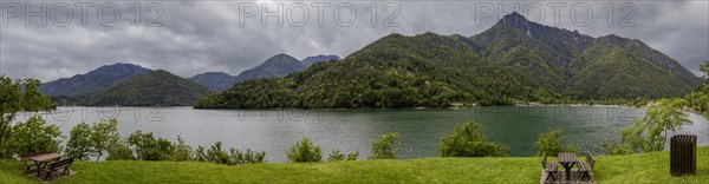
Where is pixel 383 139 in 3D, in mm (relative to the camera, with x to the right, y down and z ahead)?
(3921, 6482, 55344)

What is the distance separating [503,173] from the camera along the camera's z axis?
24.2 m

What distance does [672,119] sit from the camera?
53812 millimetres

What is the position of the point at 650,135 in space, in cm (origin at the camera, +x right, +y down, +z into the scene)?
(3900, 568, 5384)

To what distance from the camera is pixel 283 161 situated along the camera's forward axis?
7400cm

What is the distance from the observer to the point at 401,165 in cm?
2667

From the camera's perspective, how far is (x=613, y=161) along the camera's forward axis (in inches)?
1006

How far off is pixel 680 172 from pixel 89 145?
54947 millimetres

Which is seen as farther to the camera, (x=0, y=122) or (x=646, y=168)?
(x=0, y=122)

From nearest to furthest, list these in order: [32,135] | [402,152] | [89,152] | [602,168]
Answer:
[602,168]
[32,135]
[89,152]
[402,152]

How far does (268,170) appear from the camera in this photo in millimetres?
24750

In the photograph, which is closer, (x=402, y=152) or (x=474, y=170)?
(x=474, y=170)

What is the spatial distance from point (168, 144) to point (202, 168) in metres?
33.7

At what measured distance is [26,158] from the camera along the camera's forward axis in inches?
852

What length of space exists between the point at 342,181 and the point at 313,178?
5.44 ft

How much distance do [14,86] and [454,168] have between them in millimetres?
28583

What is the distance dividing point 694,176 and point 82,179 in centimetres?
3060

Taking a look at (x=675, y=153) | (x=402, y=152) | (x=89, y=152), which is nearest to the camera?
(x=675, y=153)

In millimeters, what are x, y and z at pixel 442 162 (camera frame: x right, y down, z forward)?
(5988, 4783, 27797)

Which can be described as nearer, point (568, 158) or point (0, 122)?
point (568, 158)

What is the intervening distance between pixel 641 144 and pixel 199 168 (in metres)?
58.4

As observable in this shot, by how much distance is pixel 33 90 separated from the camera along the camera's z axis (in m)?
26.6

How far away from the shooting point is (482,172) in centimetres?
2469
